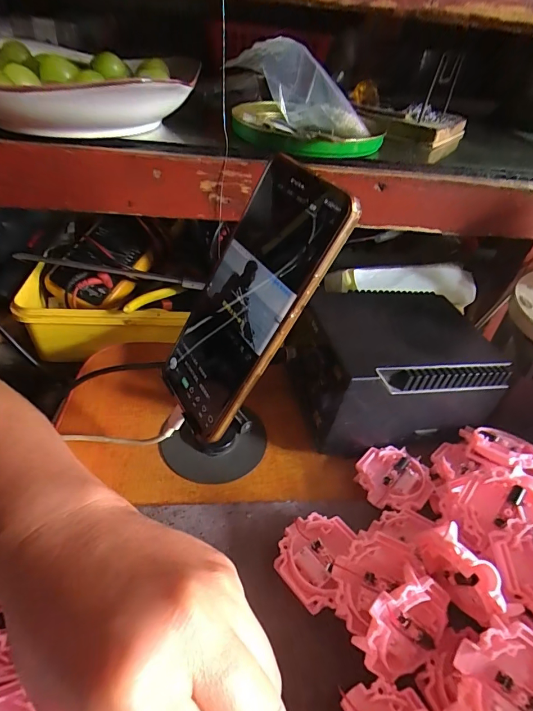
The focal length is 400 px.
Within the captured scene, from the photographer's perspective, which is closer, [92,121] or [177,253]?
[92,121]

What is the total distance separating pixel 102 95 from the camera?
246mm

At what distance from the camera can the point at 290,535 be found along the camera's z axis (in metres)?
0.248

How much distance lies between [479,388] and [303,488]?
5.92 inches

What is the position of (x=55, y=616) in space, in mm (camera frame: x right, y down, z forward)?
(-74, 92, 140)

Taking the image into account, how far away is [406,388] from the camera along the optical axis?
276mm

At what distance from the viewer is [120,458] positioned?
29.9cm

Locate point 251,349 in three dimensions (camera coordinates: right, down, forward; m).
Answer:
(-0.008, -0.004, 0.225)

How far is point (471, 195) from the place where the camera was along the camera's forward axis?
33.8 cm

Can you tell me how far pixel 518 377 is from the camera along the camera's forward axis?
31.4cm

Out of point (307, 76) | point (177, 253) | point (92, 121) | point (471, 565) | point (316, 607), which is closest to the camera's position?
point (471, 565)

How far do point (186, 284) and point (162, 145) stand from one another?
16.6 cm

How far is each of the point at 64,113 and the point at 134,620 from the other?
0.288 meters

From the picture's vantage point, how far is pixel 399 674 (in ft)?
0.658

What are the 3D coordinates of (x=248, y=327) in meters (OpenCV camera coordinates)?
(-0.011, -0.017, 0.232)

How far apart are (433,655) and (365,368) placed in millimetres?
160

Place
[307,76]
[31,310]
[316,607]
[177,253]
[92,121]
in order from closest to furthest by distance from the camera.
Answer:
[316,607] → [92,121] → [307,76] → [31,310] → [177,253]

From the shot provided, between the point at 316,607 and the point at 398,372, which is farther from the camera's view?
the point at 398,372

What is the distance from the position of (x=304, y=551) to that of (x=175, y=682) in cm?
13.1

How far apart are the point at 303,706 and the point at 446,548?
107mm

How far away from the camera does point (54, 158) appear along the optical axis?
29.0 cm

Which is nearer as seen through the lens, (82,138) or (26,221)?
(82,138)

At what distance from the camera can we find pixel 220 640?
0.132m
